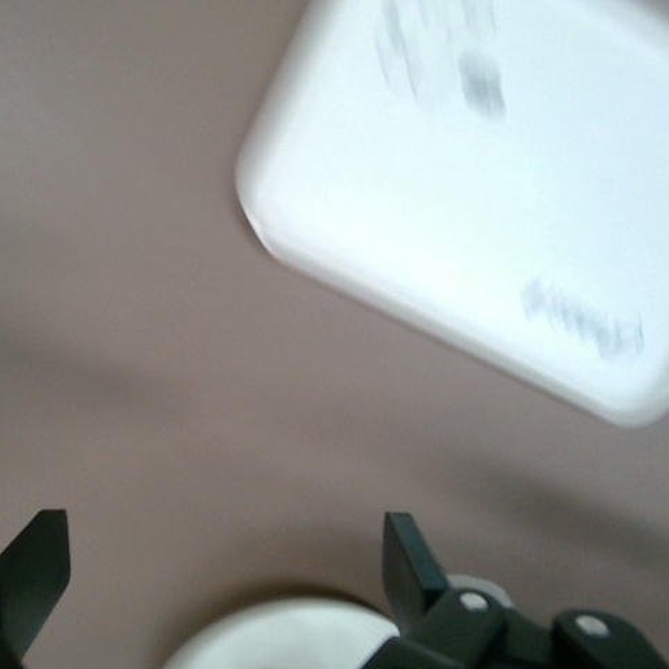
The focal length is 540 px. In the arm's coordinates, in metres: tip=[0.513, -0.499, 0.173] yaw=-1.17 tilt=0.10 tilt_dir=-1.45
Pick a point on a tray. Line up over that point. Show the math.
Tray: pixel (480, 180)
Going straight down, the gripper lands at: (216, 411)
Gap right in the picture ≈ 0.158 m
Gap up in the picture ≈ 0.135 m
Picture right, in the arm's axes = (cos(yaw), sin(yaw)) = (cos(-1.17), sin(-1.17)) = (0.390, -0.921)
Picture up, in the arm's axes = (-sin(yaw), cos(yaw)) = (0.921, 0.390)
Move = gap right × picture right + gap up × picture up = 0.158 × (0.390, -0.921) + 0.135 × (0.921, 0.390) = (0.186, -0.093) m
New position = tip + move = (0.513, -0.499) + (0.186, -0.093) = (0.699, -0.592) m
Distance to move = √(0.186² + (-0.093)²) = 0.208 m
Lined up already (within 0.02 m)? 0.208 ≥ 0.02, so no
